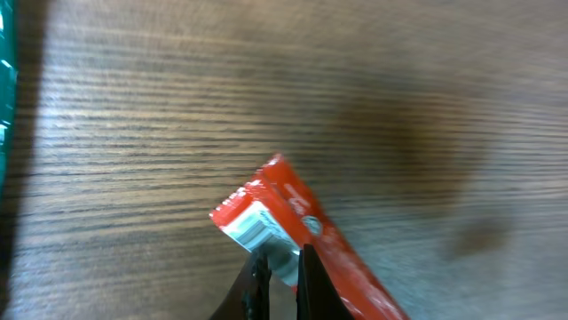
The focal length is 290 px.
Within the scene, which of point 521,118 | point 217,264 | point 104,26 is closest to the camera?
point 104,26

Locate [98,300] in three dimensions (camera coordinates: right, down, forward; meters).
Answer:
(-0.061, 0.046, 0.094)

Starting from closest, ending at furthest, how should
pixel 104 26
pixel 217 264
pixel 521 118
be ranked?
pixel 104 26
pixel 217 264
pixel 521 118

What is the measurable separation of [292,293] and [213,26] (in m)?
0.105

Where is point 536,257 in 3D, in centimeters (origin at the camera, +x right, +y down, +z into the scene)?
(15.5, 5.9, 17.6)

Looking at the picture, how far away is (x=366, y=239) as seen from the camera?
127 millimetres

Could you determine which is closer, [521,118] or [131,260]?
[131,260]

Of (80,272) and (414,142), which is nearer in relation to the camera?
(80,272)

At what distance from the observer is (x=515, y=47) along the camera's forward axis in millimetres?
135

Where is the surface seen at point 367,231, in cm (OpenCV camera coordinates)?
(3.7, 3.1, 12.7)

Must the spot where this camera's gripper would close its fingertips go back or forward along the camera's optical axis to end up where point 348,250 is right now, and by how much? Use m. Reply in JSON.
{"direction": "forward", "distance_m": 0.020}

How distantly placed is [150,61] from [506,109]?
0.524 feet

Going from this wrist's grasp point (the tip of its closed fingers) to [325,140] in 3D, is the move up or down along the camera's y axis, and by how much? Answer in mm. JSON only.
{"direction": "up", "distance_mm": 41}

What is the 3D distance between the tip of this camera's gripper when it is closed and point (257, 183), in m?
0.028

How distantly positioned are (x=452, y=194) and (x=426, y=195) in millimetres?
16

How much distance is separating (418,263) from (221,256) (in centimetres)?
9.7

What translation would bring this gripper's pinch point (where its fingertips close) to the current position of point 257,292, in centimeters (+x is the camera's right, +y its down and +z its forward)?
(-0.5, -0.3, -2.7)

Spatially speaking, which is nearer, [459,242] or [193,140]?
[193,140]

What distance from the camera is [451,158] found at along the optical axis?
0.443ft

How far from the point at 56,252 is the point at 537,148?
0.221 m

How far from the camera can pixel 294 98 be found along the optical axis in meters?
0.103

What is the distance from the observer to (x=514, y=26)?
0.132 meters

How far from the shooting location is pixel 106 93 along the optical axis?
84mm

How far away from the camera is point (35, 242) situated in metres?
0.085

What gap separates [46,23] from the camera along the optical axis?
7.6 cm

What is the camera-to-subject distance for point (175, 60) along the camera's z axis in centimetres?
8.8

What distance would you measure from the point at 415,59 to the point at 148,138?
10.6 centimetres
